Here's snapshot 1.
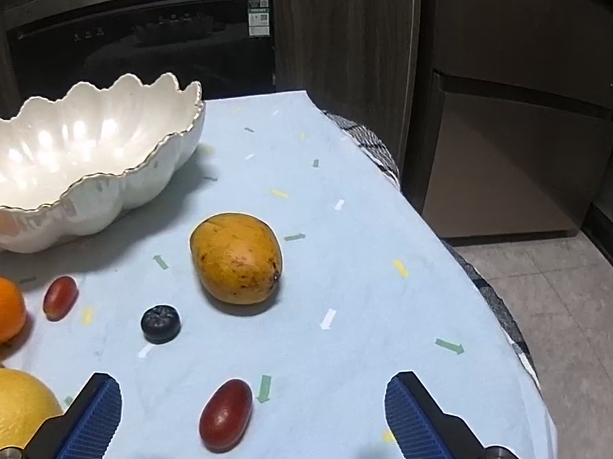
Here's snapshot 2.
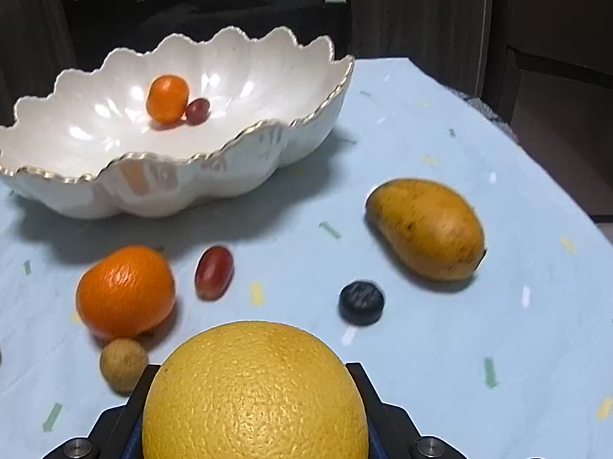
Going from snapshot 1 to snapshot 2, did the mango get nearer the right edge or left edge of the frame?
right edge
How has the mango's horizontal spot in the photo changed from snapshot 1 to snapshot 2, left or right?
right
